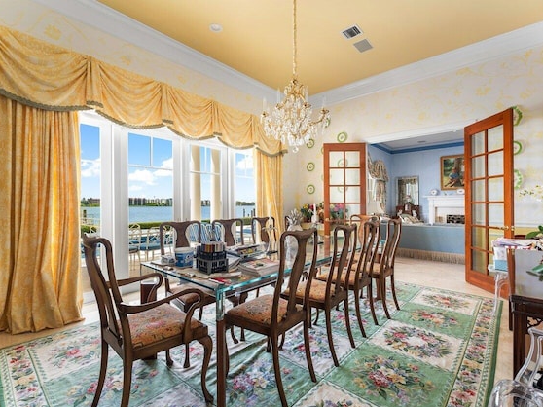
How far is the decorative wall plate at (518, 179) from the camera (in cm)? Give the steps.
Edges: (517, 169), (517, 189)
Actual size ≈ 26.1 cm
Size in pixels = 189 - 169 = 20 px
Focal length ≈ 270 px
Depth = focal length · actual size / size in pixels = 270 · 26.1 / 20 = 352.4 cm
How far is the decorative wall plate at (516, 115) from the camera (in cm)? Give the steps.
Edges: (515, 105), (517, 125)
Actual size ≈ 25.7 cm
Size in pixels = √((517 - 515)² + (125 - 105)²) = 20 px
Depth = focal length · actual size / size in pixels = 270 · 25.7 / 20 = 346.9 cm
